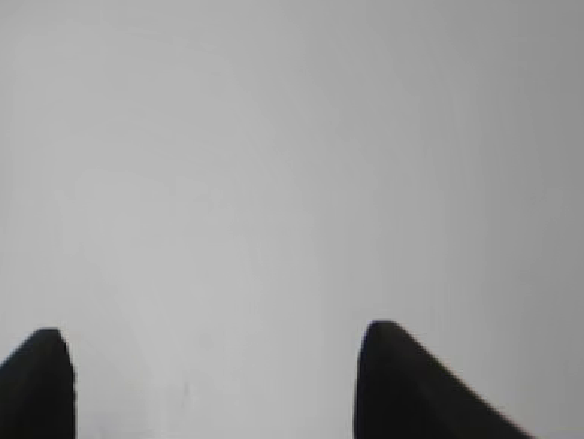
Q1. Tell me how far into the scene the point at (x=269, y=209) sits, measured from the camera. Reply in plain English.
A1. Its depth is about 0.394 m.

Q2. The point at (x=275, y=254) and the point at (x=296, y=114): distance? Reply in plain English.
A2. Around 0.079 m.

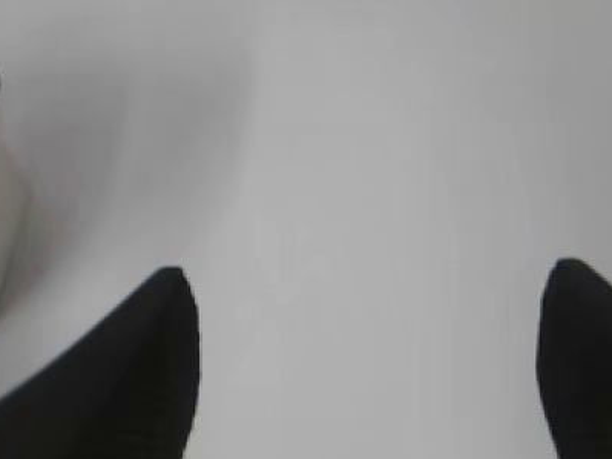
Q3. Tell me how far into the scene the point at (x=505, y=449) sits, measured from the camera. Reply in plain English.
A3. Its depth is about 0.394 m.

Q4. The point at (x=146, y=174) and the point at (x=253, y=323): distance? Reply in plain English.
A4. Around 0.138 m.

